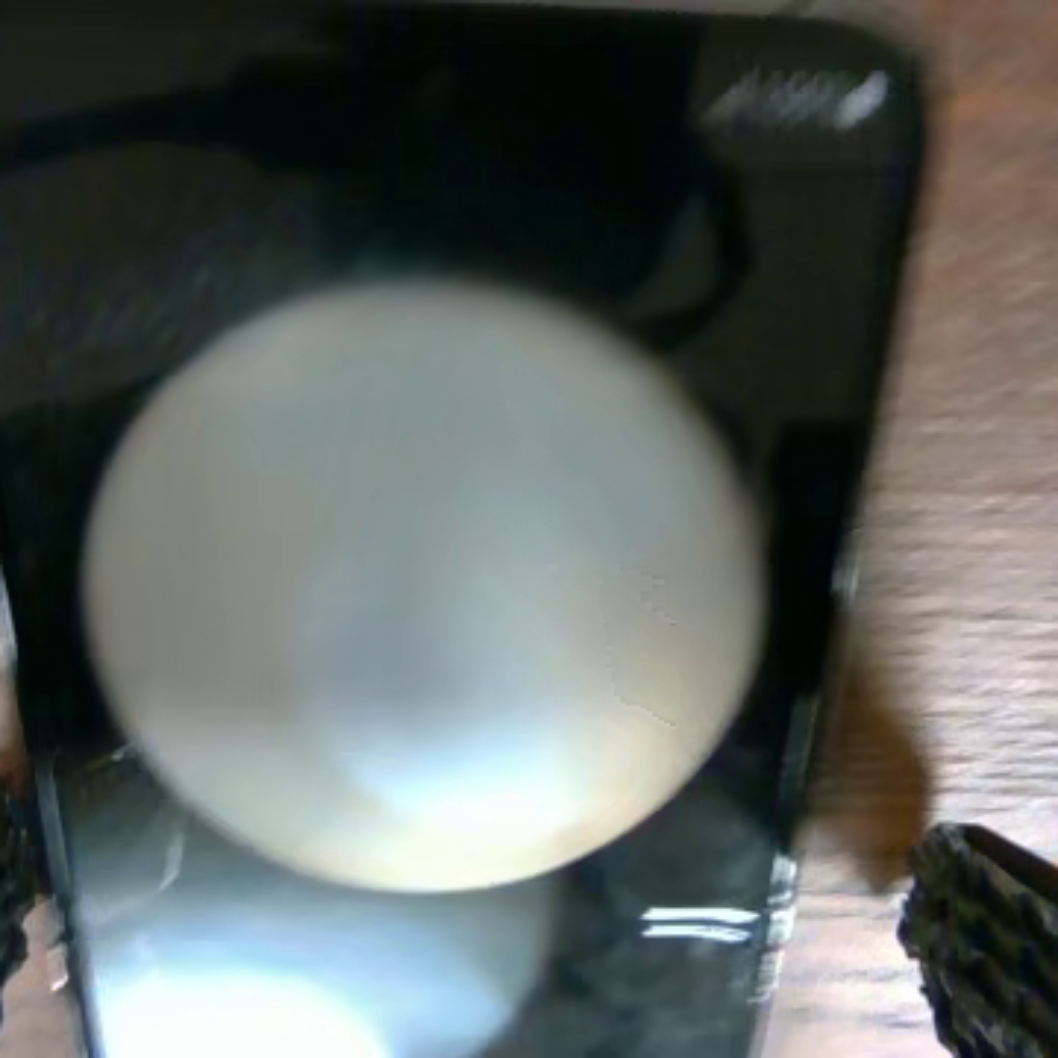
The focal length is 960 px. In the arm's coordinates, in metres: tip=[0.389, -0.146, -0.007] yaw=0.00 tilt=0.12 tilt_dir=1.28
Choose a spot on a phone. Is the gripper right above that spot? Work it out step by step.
Phone: at (204, 160)
Where the gripper would land: (480, 868)
Error right in the picture ≈ -0.021 m
Error up in the picture ≈ 0.066 m
Picture right, in the arm's axes = (cos(yaw), sin(yaw)) = (cos(0.00), sin(0.00)) = (1.000, 0.000)
Picture up, in the arm's axes = (-sin(yaw), cos(yaw)) = (0.000, 1.000)
Move = error right × picture right + error up × picture up = -0.021 × (1.000, 0.000) + 0.066 × (0.000, 1.000) = (-0.021, 0.066) m
Goal = tip + move = (0.389, -0.146) + (-0.021, 0.066) = (0.368, -0.080) m
Length of the move = √((-0.021)² + 0.066²) = 0.069 m
Lined up (within 0.02 m)? 0.069 ≥ 0.02, so no
